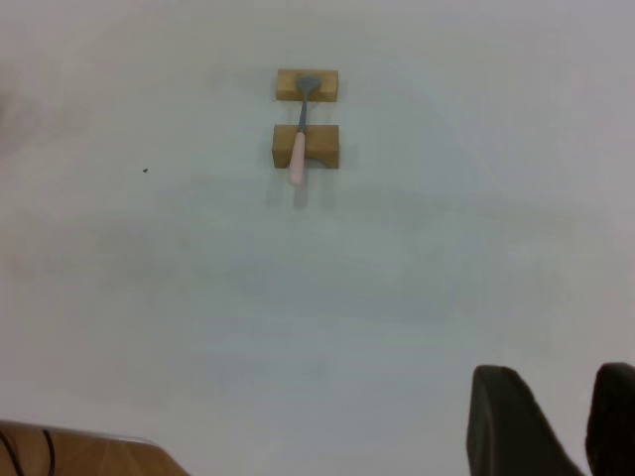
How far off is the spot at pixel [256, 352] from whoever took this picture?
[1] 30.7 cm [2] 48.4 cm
[2]
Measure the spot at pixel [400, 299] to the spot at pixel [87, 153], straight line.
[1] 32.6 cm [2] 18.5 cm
[1]
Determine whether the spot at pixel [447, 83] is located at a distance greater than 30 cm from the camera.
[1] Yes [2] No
[1]
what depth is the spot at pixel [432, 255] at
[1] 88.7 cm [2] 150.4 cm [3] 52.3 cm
[3]
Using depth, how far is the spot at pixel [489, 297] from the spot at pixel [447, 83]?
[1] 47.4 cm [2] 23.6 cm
[2]
